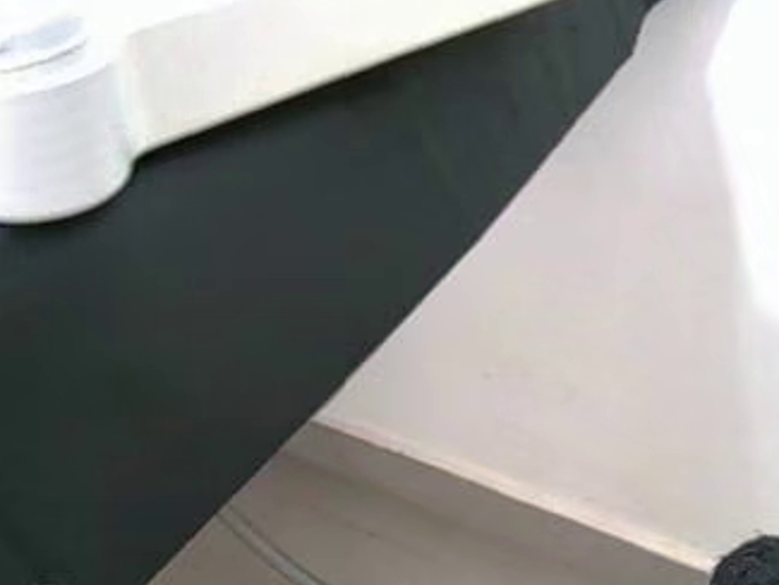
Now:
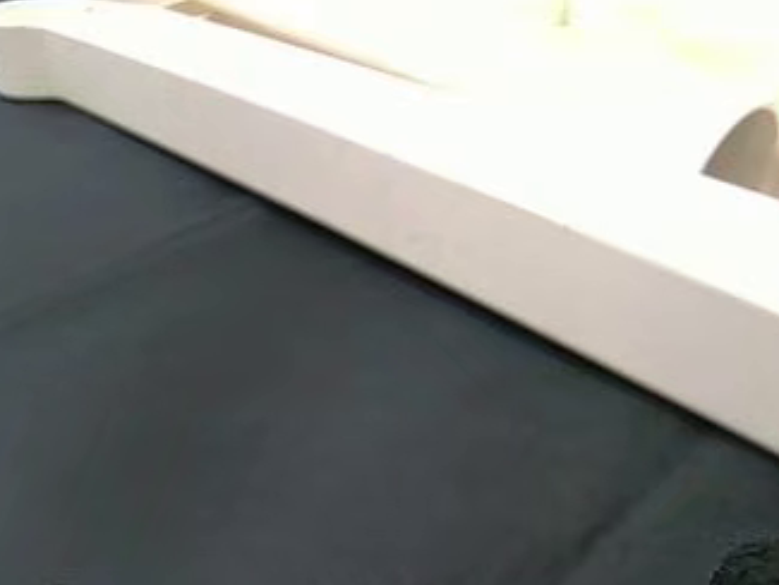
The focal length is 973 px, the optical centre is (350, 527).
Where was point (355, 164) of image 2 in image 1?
out of view
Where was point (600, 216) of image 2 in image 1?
out of view
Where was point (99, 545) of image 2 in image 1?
out of view
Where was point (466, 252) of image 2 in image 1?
out of view
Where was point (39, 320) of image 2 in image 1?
out of view
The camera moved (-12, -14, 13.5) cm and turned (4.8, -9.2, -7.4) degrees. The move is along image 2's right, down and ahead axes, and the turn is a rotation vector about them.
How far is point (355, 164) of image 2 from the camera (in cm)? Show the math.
In image 1: out of view, so can't triangulate
Depth ≈ 31.9 cm
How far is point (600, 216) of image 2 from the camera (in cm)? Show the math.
In image 1: out of view, so can't triangulate
Depth ≈ 25.6 cm
